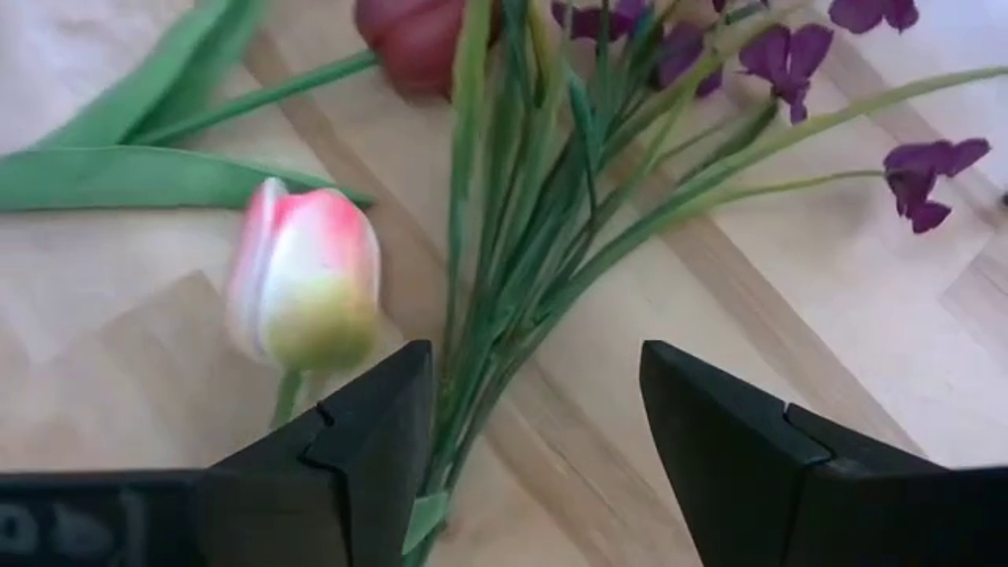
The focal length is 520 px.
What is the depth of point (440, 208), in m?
0.154
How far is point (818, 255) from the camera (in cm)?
16.8
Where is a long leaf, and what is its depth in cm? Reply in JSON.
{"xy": [111, 117], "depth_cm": 13.9}
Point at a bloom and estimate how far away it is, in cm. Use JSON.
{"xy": [303, 285], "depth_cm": 11.6}
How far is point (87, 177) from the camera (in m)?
0.138
